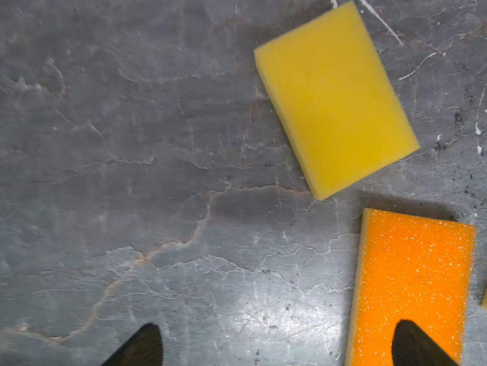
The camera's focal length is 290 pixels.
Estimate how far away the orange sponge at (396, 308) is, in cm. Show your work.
Physical span ≈ 7.2 cm
Edges: (352, 303), (465, 317)
Apparent span = √((465 − 352)² + (317 − 303)²) = 114 px
Depth = focal length × physical span ÷ apparent span = 290 × 7.2 ÷ 114 = 18.3 cm
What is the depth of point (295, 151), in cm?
18.7
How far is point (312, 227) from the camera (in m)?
0.21
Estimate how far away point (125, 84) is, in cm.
21.2
